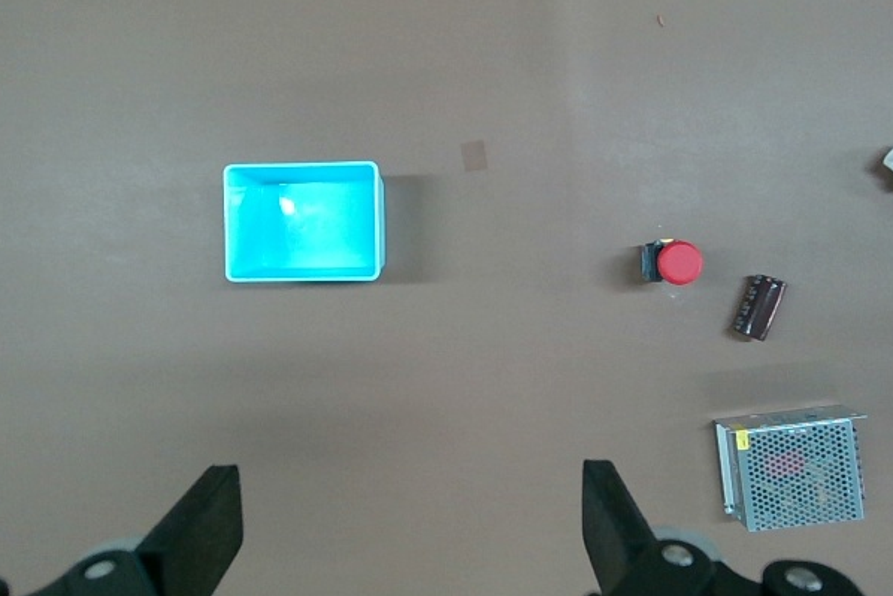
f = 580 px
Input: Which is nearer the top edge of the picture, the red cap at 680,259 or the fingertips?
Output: the red cap at 680,259
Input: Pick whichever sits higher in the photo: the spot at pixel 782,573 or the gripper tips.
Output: the gripper tips
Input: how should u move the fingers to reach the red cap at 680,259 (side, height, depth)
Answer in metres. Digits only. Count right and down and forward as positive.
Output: 0.21, -0.03, 0.34
